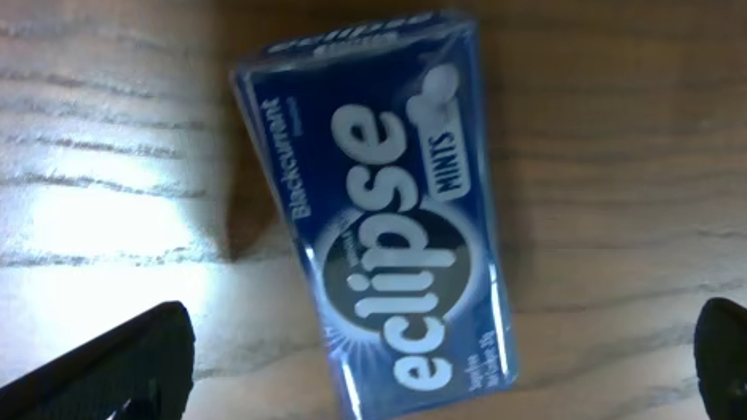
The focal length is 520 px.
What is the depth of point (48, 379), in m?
0.07
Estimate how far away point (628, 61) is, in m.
0.11
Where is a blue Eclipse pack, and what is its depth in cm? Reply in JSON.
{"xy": [358, 96], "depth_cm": 8.0}
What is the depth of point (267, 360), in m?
0.12
